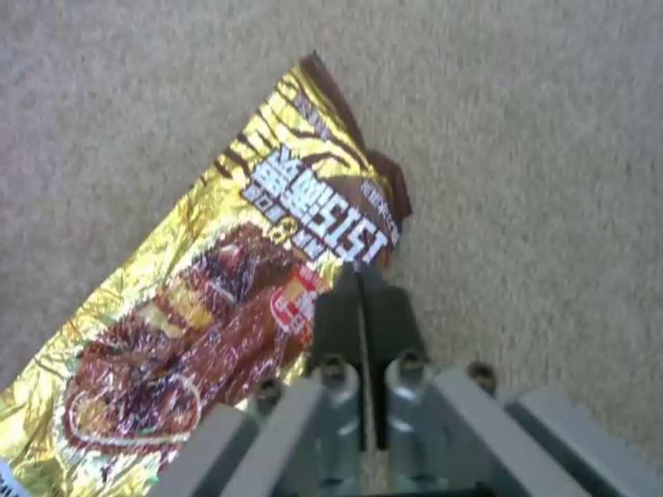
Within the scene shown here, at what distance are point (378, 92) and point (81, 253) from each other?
0.14m

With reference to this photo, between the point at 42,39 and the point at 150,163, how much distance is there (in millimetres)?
78

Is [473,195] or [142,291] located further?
[473,195]

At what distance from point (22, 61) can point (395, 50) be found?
17.9 centimetres

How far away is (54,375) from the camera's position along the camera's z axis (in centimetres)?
11.7

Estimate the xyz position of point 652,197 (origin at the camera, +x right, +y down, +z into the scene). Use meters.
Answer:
(0.146, -0.016, 0.152)

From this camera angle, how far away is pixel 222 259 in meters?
0.13

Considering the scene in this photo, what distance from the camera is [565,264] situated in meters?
0.14

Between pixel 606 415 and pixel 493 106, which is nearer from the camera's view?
pixel 606 415

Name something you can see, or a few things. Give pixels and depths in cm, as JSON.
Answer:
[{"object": "wrapper", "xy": [228, 290], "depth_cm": 12.5}]

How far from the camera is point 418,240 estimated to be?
146 millimetres

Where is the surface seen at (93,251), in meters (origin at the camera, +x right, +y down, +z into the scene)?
(-0.100, 0.002, 0.143)

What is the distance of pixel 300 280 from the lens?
0.412ft

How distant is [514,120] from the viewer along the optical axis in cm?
15.9

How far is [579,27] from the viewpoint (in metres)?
0.17

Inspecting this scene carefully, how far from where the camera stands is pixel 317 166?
135 mm

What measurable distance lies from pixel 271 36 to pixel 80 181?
10.1 centimetres
